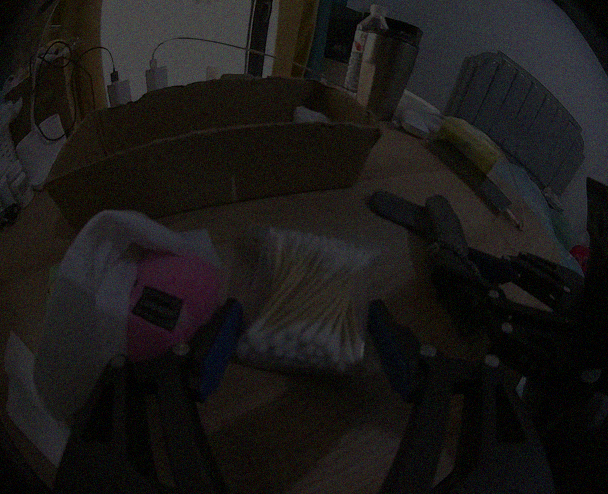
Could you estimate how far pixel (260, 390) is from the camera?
101 millimetres.

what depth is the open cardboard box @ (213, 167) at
I'd say 137 millimetres.

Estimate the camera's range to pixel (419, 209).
Maybe 190 millimetres.

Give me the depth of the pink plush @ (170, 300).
Close to 92 millimetres.

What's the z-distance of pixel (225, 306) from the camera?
Roughly 106 millimetres from the viewpoint.

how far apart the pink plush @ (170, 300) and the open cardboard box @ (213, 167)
I'd say 88 millimetres.

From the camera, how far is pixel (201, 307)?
About 98 millimetres from the camera.

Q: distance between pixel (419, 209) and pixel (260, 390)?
They're about 187 millimetres apart.

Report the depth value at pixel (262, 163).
About 149 millimetres from the camera.

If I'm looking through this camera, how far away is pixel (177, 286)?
Roughly 97 millimetres.

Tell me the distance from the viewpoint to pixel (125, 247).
Roughly 88 millimetres from the viewpoint.

